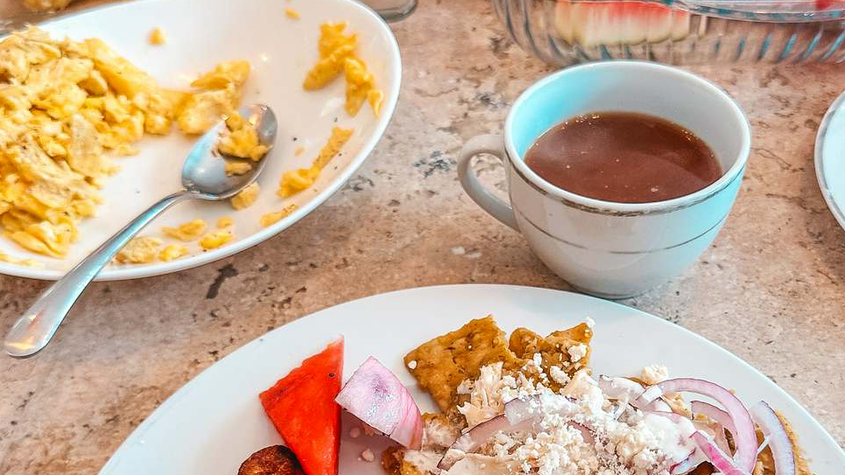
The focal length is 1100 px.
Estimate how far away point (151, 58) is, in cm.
52.7
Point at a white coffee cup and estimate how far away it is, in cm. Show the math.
Pixel: (605, 224)
Endpoints: (482, 207), (748, 143)
Size in the image = sqrt((748 - 482)**2 + (207 - 143)**2) = 274 px
Actual size ~ 10.0 cm
Distance from the camera = focal length * actual size / size in the image = 1100 * 10.0 / 274 = 40.1 cm
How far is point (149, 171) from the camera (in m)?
0.487
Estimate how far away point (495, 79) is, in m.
0.537
